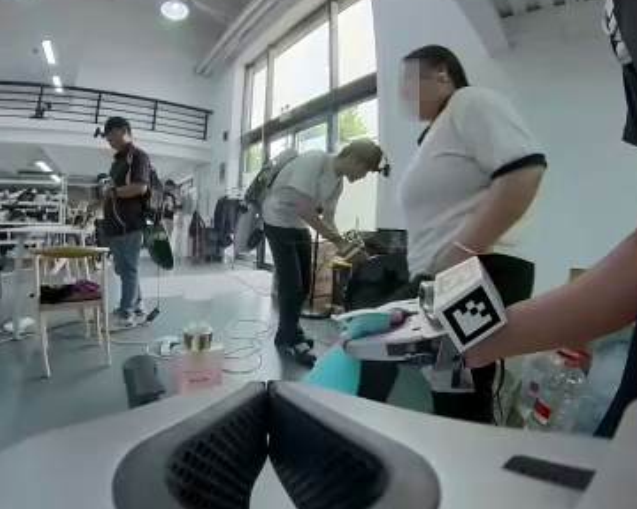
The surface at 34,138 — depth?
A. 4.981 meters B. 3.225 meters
B.
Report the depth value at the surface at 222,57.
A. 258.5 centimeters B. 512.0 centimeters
B.
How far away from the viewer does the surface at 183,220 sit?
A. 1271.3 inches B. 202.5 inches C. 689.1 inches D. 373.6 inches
B.
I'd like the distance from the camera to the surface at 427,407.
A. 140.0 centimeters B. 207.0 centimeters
A.
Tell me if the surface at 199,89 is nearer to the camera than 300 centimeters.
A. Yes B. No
B.
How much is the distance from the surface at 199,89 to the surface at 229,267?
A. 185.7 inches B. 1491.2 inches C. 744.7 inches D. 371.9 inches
A.
